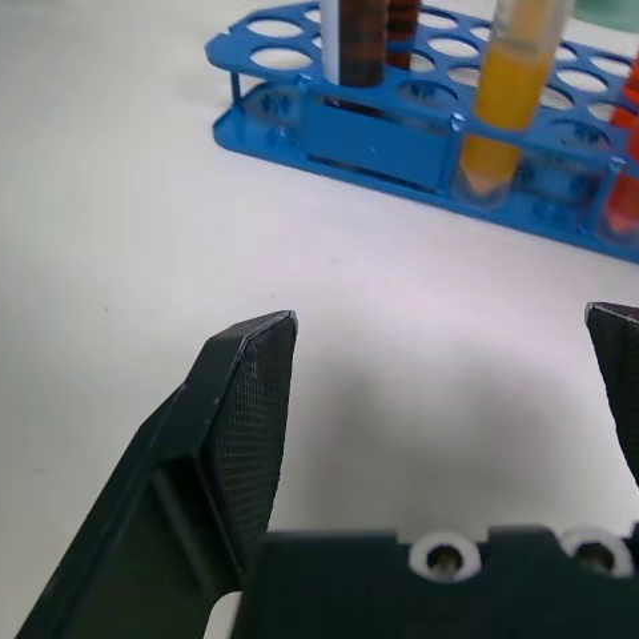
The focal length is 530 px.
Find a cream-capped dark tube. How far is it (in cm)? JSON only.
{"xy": [354, 25], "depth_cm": 21.2}
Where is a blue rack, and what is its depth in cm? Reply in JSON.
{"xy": [396, 145], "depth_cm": 24.1}
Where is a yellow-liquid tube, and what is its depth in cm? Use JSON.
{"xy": [529, 25], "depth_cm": 19.3}
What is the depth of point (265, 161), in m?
0.244
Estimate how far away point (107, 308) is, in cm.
17.7
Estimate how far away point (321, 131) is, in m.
0.244
